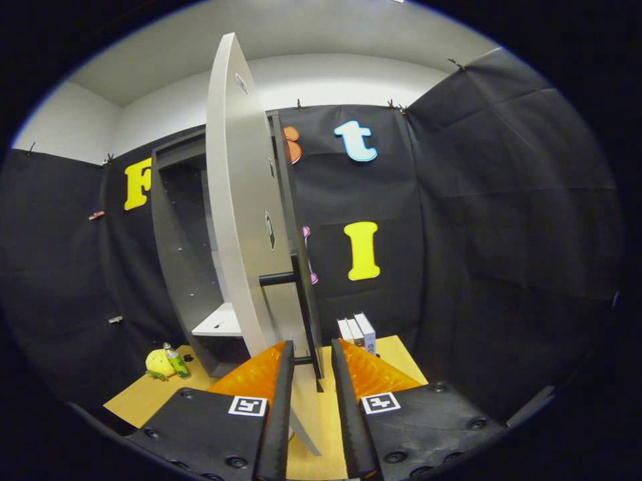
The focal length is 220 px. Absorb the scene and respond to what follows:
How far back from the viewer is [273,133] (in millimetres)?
453

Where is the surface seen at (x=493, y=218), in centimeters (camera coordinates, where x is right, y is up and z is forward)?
(63.3, 9.9, 61.3)

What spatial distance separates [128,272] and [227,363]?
815 mm

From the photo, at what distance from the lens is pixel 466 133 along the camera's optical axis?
0.62 metres

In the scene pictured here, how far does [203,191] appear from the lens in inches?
30.20

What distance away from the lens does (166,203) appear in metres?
0.52

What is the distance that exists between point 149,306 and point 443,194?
1579mm

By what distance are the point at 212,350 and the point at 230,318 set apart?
0.16 m

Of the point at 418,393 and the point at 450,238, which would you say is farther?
the point at 450,238

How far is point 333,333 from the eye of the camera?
1.03 m

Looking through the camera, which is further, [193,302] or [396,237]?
[396,237]

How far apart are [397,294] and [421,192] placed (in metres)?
0.60

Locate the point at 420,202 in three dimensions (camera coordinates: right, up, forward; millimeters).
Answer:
(502, 220, 1007)

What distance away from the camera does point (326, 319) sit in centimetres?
102.4

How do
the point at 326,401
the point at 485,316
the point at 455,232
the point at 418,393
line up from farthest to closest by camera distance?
the point at 455,232 → the point at 485,316 → the point at 326,401 → the point at 418,393

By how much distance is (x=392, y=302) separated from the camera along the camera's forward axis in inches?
40.98

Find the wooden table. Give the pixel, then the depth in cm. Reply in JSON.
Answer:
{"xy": [327, 411], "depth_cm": 44.2}

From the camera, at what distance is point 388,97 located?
0.97 meters

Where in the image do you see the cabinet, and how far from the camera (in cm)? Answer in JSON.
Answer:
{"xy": [178, 254], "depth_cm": 54.8}
